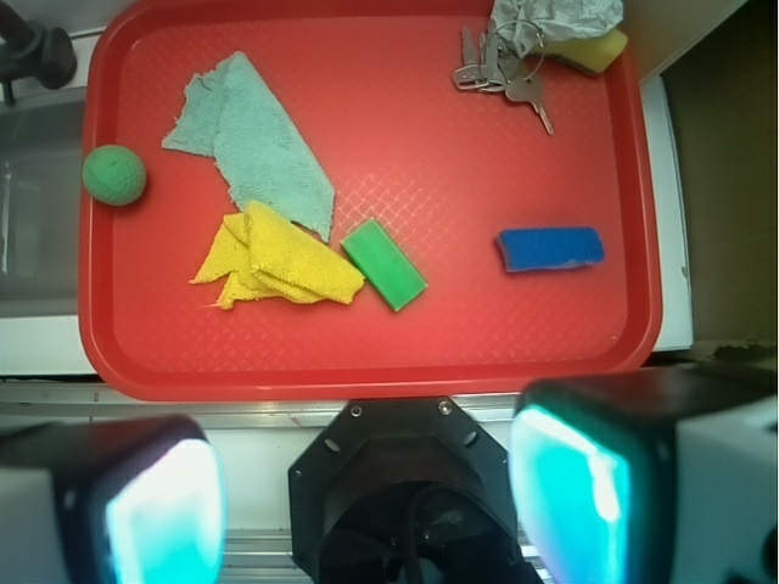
Q1. Suppose a pointer is wrongly resting on the green ball at (x=115, y=174) instead of the blue sponge at (x=550, y=248). To fix it, should it slide right or left in the picture?
A1. right

Q2. If y increases upward from the bottom of the image, is the y of the green block at (x=384, y=262) minus the y of the green ball at (x=115, y=174) negative or positive?
A2. negative

Q3. If the green ball at (x=115, y=174) is to end up where the green block at (x=384, y=262) is now, must it go left or right in the camera view?
A3. right

